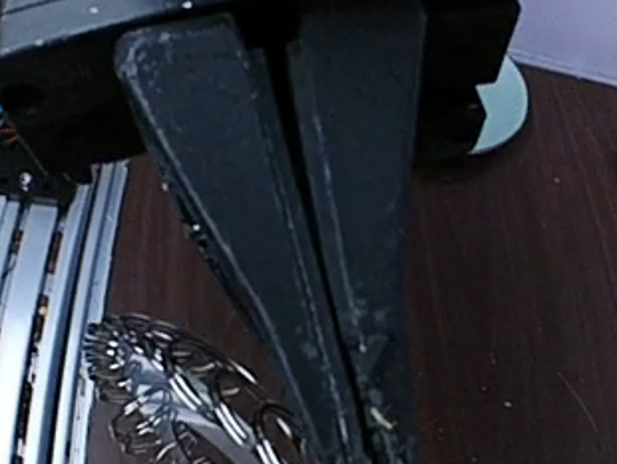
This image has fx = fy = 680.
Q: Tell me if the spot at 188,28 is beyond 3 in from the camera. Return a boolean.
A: true
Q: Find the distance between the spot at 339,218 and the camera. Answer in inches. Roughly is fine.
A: 4 in
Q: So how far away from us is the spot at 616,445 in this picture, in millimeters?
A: 458 mm
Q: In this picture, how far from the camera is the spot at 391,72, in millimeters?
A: 97 mm
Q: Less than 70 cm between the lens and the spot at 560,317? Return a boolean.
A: true
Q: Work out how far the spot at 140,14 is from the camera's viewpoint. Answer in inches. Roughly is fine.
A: 4 in
